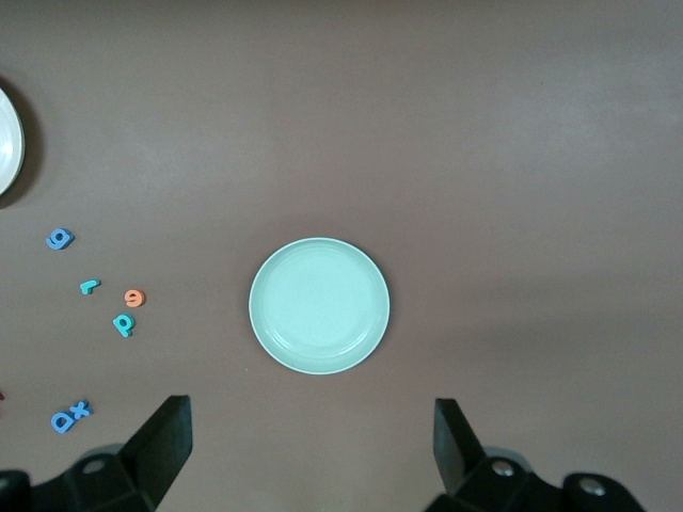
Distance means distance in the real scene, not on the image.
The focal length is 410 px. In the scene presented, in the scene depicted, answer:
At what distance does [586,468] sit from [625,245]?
1.146 ft

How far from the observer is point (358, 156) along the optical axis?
0.578m

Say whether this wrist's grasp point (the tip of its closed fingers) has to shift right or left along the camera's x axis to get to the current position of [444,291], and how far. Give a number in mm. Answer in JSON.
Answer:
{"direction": "right", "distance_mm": 157}

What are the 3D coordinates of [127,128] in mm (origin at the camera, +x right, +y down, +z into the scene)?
(-304, -182, 576)

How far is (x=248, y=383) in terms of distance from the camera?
0.625 meters

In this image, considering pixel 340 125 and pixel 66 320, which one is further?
pixel 66 320

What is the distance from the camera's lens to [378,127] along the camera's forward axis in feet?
1.878

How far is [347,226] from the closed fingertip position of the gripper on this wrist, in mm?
441

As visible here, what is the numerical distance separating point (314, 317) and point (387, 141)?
0.891 ft

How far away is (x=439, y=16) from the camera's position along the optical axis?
552 mm

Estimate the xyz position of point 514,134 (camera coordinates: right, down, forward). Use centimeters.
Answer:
(23.8, -17.1, 57.2)

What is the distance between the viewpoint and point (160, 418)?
13.0 centimetres

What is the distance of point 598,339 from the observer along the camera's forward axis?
0.609 meters

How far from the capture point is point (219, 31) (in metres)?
0.557

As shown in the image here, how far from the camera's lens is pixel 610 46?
0.555 m

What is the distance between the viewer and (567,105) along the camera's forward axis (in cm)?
56.6

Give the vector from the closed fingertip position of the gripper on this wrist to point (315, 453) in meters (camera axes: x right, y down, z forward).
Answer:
(-0.034, 0.245, 0.475)

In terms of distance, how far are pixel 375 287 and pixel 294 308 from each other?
0.122 m

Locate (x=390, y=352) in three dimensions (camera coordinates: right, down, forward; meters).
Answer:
(0.068, 0.141, 0.615)

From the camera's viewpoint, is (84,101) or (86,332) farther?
(86,332)

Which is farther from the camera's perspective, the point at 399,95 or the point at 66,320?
the point at 66,320

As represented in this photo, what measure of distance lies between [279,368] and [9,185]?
1.482 feet

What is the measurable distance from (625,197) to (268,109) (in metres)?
0.520

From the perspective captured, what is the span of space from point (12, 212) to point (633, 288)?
0.911 meters

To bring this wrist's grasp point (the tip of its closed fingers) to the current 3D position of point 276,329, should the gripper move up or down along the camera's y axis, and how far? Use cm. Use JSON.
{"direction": "down", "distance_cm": 4.4}
